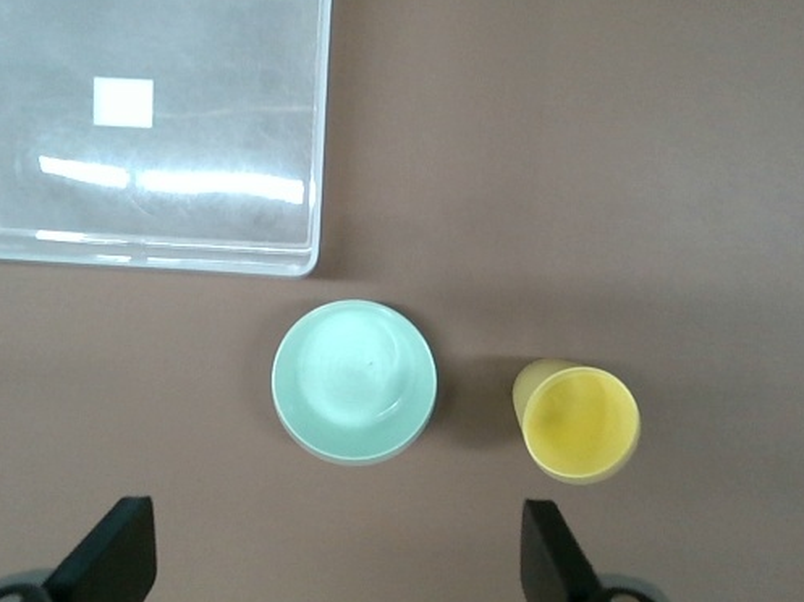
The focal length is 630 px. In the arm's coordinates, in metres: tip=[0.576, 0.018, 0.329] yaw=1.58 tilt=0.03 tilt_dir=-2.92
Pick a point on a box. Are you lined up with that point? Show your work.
Box: pixel (228, 83)
Going straight down, the gripper lands at: (367, 353)
Error right in the image ≈ -0.101 m
Error up in the image ≈ 0.209 m
Image right, in the arm's axes = (cos(yaw), sin(yaw)) = (cos(1.58), sin(1.58)) = (-0.009, 1.000)
Image up, in the arm's axes = (-sin(yaw), cos(yaw)) = (-1.000, -0.009)
Move = error right * image right + error up * image up = -0.101 * (-0.009, 1.000) + 0.209 * (-1.000, -0.009) = (-0.208, -0.103) m
Goal = tip + move = (0.576, 0.018) + (-0.208, -0.103) = (0.368, -0.085) m
Distance to move = sqrt((-0.208)^2 + (-0.103)^2) = 0.232 m
Lined up (within 0.02 m)? 0.232 >= 0.02, so no
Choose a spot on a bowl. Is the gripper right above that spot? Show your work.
Bowl: pixel (355, 379)
Going straight down, the gripper lands at: (367, 353)
Error right in the image ≈ -0.010 m
Error up in the image ≈ -0.020 m
Image right, in the arm's axes = (cos(yaw), sin(yaw)) = (cos(1.58), sin(1.58)) = (-0.009, 1.000)
Image up, in the arm's axes = (-sin(yaw), cos(yaw)) = (-1.000, -0.009)
Move = error right * image right + error up * image up = -0.010 * (-0.009, 1.000) + (-0.020) * (-1.000, -0.009) = (0.020, -0.010) m
Goal = tip + move = (0.576, 0.018) + (0.020, -0.010) = (0.596, 0.008) m
Distance to move = sqrt(0.020^2 + (-0.010)^2) = 0.022 m
Lined up (within 0.02 m)? 0.022 >= 0.02, so no
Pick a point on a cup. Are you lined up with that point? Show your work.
Cup: pixel (578, 423)
Going straight down, the gripper lands at: (367, 353)
Error right in the image ≈ 0.162 m
Error up in the image ≈ -0.053 m
Image right, in the arm's axes = (cos(yaw), sin(yaw)) = (cos(1.58), sin(1.58)) = (-0.009, 1.000)
Image up, in the arm's axes = (-sin(yaw), cos(yaw)) = (-1.000, -0.009)
Move = error right * image right + error up * image up = 0.162 * (-0.009, 1.000) + (-0.053) * (-1.000, -0.009) = (0.052, 0.162) m
Goal = tip + move = (0.576, 0.018) + (0.052, 0.162) = (0.628, 0.180) m
Distance to move = sqrt(0.052^2 + 0.162^2) = 0.170 m
Lined up (within 0.02 m)? 0.170 >= 0.02, so no
